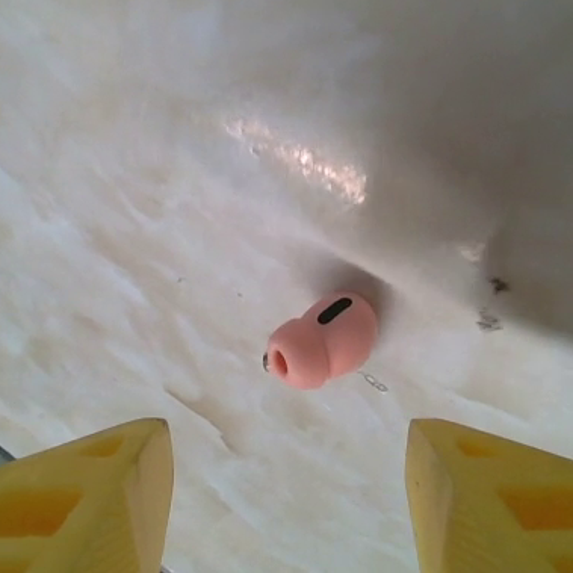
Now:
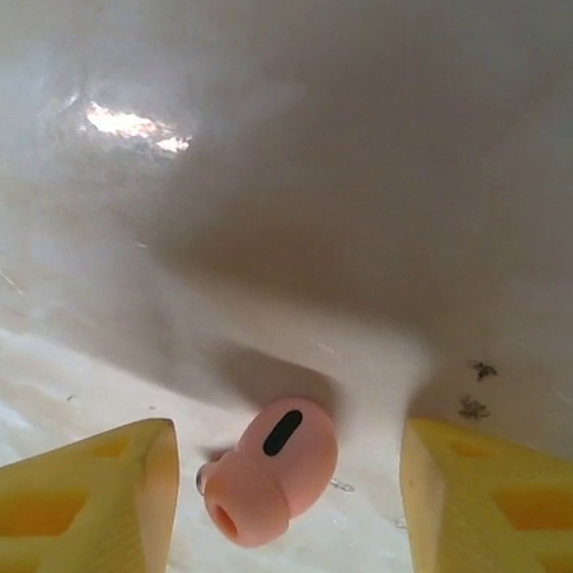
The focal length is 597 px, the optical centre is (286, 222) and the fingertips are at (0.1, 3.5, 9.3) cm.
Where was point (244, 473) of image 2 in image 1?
[300, 330]
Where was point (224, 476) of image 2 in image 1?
[285, 330]
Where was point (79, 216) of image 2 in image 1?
[215, 127]
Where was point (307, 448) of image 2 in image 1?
[352, 323]
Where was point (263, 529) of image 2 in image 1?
[308, 377]
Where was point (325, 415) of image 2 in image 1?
[370, 308]
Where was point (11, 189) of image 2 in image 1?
[172, 102]
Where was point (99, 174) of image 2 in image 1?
[236, 95]
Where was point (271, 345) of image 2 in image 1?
[339, 249]
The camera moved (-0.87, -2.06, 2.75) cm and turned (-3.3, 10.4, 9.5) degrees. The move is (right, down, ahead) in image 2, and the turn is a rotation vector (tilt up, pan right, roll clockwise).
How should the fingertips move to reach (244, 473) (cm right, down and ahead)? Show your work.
Match in image 1: (300, 330)
Lens distortion: small
Corrected for the turn = (300, 330) rotated by (3.3, -10.4, -9.5) degrees = (207, 301)
Parallax in y = 301 - 473 = -172 px
Pixels from centre = 301 - 222 = 79 px
Depth = (focal length * move down - pixels from centre * move ahead) / parallax = (597 * (-2.06) - 79 * 2.75) / (-172) = (-1229.82 - 217.25) / (-172) = -1447.07 / (-172) = 8.4 cm
Right of the camera = (x - centre x) * depth / focal length = (244 - 286) * 8.4 / 597 = -0.6 cm
Down from the camera = (y - centre y) * depth / focal length = (473 - 222) * 8.4 / 597 = 3.5 cm
From the fingertips = (right, down, depth) - fingertips = (-0.6, 3.5, 8.4) - (0.1, 3.5, 9.3) = (-0.7, 0.0, -0.9) cm
Between the fingers? yes
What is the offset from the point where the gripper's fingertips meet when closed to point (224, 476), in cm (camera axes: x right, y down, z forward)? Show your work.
Match in image 1: (285, 330)
Lens distortion: small
Corrected for the turn = (285, 330) rotated by (3.3, -10.4, -9.5) degrees = (192, 304)
Parallax in y = 304 - 476 = -172 px
Pixels from centre = 304 - 222 = 82 px
Depth = (focal length * move down - pixels from centre * move ahead) / parallax = (597 * (-2.06) - 82 * 2.75) / (-172) = (-1229.82 - 225.5) / (-172) = -1455.32 / (-172) = 8.5 cm
Right of the camera = (x - centre x) * depth / focal length = (224 - 286) * 8.5 / 597 = -0.9 cm
Down from the camera = (y - centre y) * depth / focal length = (476 - 222) * 8.5 / 597 = 3.6 cm
From the fingertips = (right, down, depth) - fingertips = (-0.9, 3.6, 8.5) - (0.1, 3.5, 9.3) = (-1.0, 0.1, -0.8) cm
Between the fingers? yes
